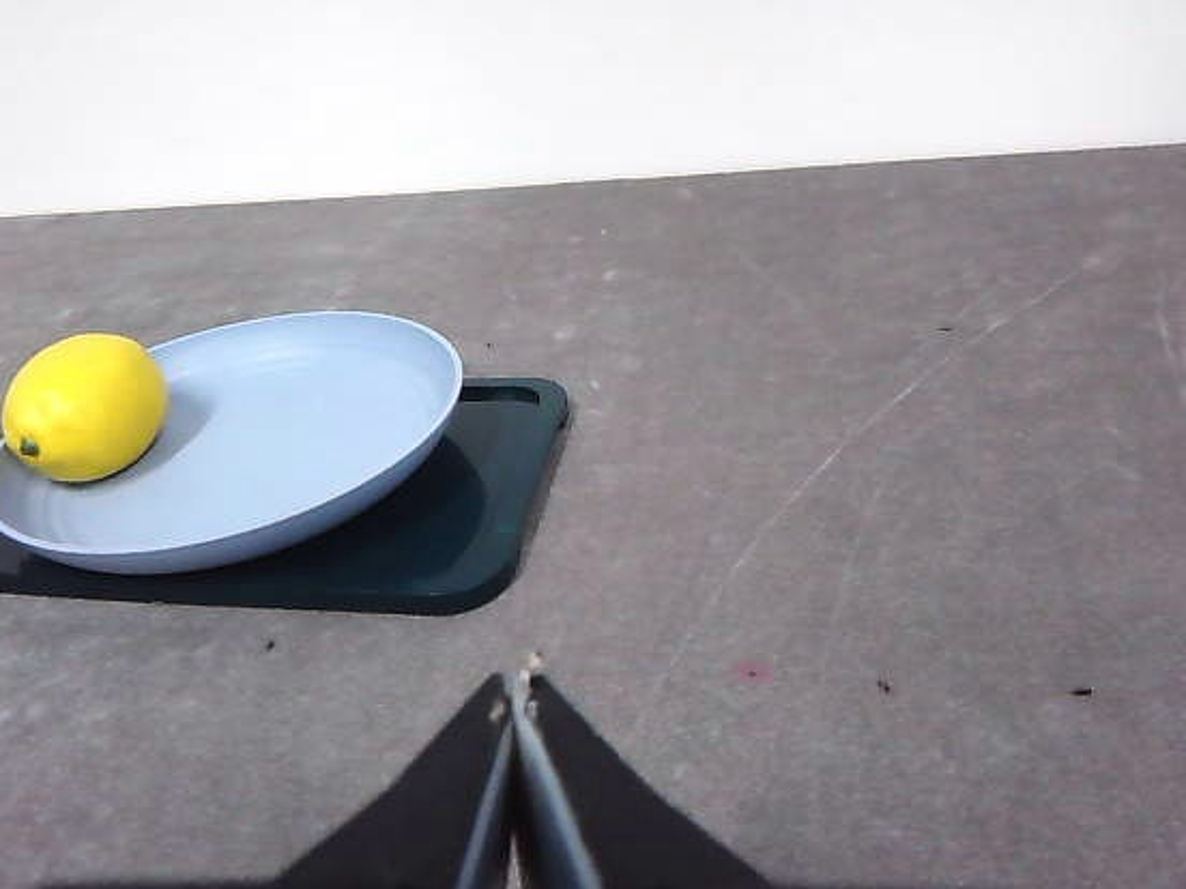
Which border of the image, right or left, is nearer to the plate at [306, 413]?
1: left
2: right

1: left

If we cropped this photo down to only its left half, would the lemon still be in it?
1: yes
2: no

1: yes

